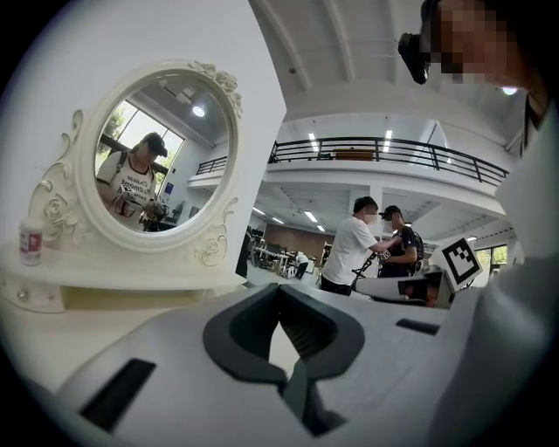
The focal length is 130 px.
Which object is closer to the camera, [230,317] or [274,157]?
[230,317]

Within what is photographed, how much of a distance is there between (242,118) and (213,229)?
48.4 cm

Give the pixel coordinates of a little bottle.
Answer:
(30,243)

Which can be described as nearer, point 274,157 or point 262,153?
point 262,153

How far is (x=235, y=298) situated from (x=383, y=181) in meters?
2.724

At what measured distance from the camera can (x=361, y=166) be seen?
82.02 inches

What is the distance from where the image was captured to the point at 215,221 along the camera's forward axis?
0.473 meters

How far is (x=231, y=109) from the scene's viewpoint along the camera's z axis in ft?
1.395

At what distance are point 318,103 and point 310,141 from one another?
137.3 centimetres

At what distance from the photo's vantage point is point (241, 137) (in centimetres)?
49.7

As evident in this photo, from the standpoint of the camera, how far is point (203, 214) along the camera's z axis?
438mm

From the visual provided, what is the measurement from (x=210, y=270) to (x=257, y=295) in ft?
1.639

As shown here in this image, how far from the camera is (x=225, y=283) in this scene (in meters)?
0.405

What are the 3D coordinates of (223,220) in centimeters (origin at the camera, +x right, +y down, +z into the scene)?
(-22.6, -0.1, 50.9)

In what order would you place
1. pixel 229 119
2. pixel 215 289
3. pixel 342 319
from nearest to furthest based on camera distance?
pixel 342 319 < pixel 215 289 < pixel 229 119

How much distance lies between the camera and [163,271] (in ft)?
1.032

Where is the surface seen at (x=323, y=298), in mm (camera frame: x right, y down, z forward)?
(30, 52, 78)

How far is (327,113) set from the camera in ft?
10.053
